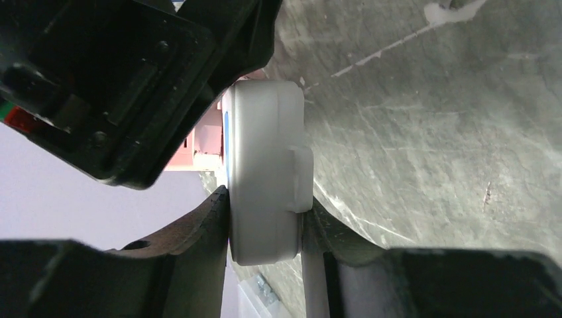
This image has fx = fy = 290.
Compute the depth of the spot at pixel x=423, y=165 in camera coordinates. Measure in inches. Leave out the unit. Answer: 7.6
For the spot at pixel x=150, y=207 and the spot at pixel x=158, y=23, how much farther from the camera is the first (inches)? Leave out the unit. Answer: 20.2
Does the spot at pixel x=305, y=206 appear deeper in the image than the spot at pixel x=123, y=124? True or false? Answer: true
